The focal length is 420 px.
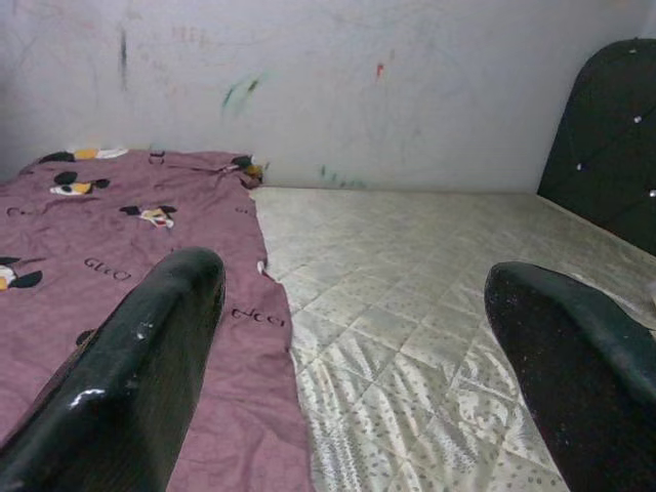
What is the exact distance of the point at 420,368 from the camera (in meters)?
0.657

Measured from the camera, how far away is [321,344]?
67.8 centimetres

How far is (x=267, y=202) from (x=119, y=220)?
0.410 m

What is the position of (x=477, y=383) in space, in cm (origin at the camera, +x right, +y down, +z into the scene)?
(22.7, 21.7, 63.9)

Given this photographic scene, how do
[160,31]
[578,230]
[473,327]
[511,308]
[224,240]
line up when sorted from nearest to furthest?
[511,308]
[473,327]
[224,240]
[160,31]
[578,230]

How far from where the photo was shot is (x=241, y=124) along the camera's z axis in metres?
1.239

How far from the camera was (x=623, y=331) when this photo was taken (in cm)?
6.4

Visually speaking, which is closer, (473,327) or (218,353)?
(218,353)

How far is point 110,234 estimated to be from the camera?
86.1cm

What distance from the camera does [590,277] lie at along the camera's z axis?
1.023m

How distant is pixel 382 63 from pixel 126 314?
133.7cm

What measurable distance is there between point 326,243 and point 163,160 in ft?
1.789

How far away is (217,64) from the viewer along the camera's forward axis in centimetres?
115.4

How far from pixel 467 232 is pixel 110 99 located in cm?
105.8

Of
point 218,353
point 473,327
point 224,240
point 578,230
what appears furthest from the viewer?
point 578,230

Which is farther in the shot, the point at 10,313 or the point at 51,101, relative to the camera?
the point at 51,101

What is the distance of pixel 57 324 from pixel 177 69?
79.0cm

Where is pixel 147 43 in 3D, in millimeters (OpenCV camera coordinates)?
(-486, -530, 1087)

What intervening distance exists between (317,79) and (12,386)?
1.052 meters

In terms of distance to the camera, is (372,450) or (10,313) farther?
(10,313)

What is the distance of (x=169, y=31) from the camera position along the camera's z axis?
3.573 ft

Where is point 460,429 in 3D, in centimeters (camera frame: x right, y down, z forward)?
(17.6, 25.2, 55.8)

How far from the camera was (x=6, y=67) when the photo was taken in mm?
1031
